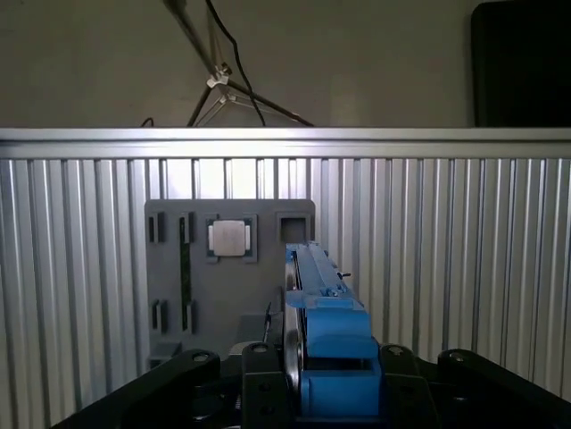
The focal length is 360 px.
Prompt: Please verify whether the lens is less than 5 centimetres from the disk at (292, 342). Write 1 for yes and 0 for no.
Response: 0

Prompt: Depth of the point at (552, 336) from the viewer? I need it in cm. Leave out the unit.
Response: 46.0

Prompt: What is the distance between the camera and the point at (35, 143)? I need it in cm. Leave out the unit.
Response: 42.2

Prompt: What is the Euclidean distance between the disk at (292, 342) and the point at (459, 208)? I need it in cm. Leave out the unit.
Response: 40.0

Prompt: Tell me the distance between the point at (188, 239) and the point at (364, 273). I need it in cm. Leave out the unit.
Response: 21.9

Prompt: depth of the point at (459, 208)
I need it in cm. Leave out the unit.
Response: 44.8

